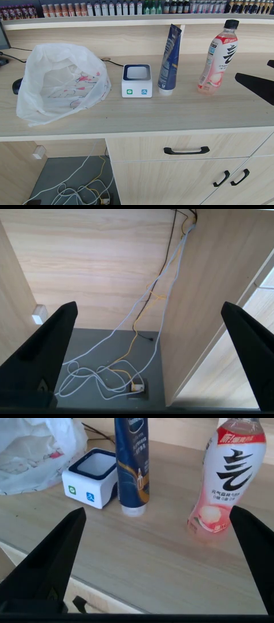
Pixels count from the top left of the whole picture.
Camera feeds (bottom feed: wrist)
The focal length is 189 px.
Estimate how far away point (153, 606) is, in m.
0.249
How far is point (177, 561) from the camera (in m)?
0.293
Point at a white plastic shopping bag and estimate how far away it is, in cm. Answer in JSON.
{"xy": [18, 452], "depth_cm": 54.3}
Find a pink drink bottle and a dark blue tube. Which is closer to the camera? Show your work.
Pink drink bottle: at (227, 481), depth ≈ 20.7 cm
Dark blue tube: at (133, 466), depth ≈ 27.4 cm
Comparison: 20.7 < 27.4
Closer to the camera: pink drink bottle
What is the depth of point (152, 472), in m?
0.472
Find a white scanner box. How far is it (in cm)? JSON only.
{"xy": [91, 487], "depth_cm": 34.0}
